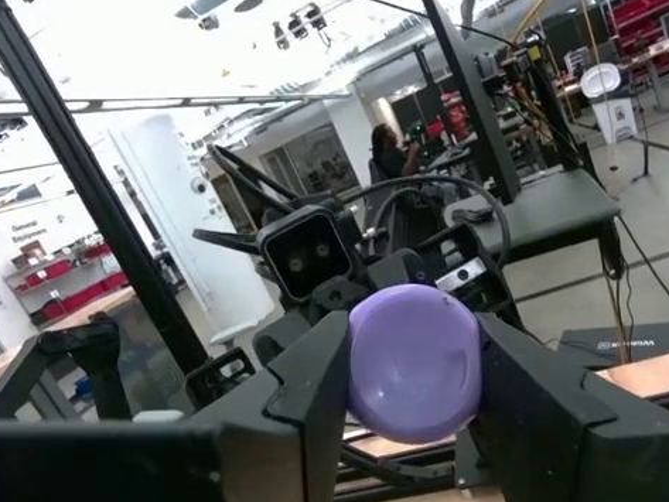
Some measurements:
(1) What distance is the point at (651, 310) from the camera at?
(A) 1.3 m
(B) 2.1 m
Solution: B
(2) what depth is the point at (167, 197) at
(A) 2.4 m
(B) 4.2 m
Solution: B
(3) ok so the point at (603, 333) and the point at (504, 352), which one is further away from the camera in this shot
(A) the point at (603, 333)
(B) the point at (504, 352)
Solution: A
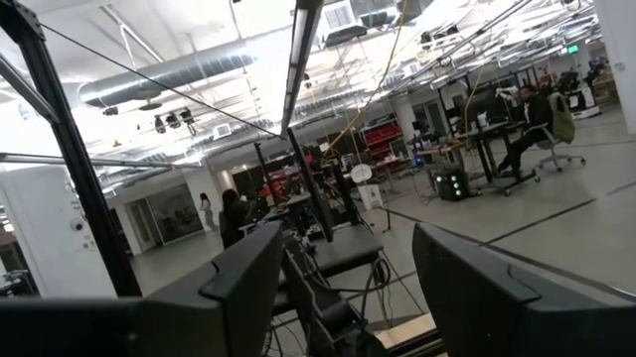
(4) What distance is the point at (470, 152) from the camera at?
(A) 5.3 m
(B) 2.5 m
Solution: A
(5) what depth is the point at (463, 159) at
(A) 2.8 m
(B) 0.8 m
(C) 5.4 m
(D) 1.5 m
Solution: C
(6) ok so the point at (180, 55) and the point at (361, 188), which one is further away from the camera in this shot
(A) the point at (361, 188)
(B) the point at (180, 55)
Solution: A
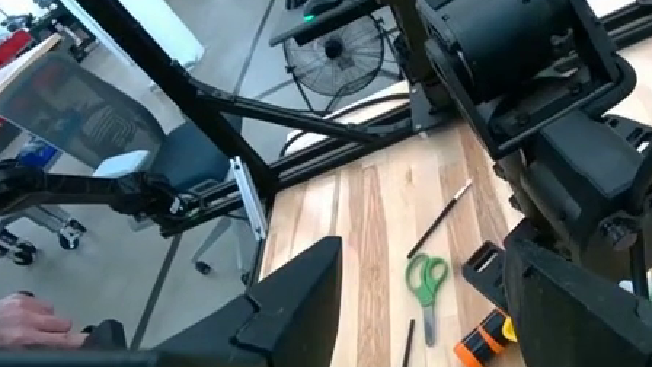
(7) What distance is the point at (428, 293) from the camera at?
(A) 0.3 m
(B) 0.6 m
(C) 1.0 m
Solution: B
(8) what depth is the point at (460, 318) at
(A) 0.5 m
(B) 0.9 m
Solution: A
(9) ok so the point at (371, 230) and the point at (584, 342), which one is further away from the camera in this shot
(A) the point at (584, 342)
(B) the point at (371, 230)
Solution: B
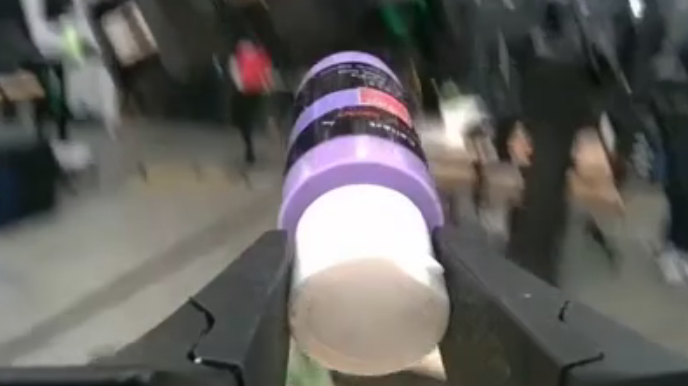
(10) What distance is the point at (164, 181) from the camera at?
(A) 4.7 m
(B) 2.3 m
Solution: A
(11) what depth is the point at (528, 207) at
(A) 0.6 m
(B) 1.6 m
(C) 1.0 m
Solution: A
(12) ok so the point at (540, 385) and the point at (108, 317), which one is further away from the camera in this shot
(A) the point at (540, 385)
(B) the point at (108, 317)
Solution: B
